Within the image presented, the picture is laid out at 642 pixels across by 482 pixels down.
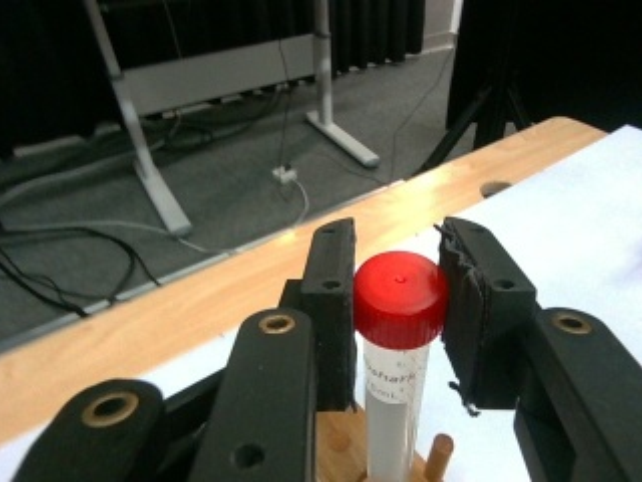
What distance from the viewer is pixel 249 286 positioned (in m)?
0.402

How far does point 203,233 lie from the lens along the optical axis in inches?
56.57

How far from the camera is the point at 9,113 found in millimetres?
1741

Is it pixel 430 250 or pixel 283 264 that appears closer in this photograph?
pixel 430 250

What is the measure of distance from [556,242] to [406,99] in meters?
1.918

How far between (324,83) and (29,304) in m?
1.252

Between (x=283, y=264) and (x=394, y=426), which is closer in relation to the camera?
(x=394, y=426)

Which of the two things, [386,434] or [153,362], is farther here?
[153,362]

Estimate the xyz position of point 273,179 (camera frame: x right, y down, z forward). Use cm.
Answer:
(-17.3, -22.9, 165.4)

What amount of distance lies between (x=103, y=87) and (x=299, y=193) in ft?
3.293

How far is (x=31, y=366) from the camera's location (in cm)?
34.8

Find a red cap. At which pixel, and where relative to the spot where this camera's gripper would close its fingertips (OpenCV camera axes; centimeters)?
(398, 302), offset (-0.3, 0.5, -2.4)

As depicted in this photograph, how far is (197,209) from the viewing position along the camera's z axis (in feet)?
5.049

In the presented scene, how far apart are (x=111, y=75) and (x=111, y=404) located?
154.8cm

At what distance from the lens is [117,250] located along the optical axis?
4.576 feet

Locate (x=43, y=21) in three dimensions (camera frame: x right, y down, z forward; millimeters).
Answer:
(-1002, -796, 1659)

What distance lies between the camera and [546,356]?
62mm

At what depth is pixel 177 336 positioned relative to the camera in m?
0.364
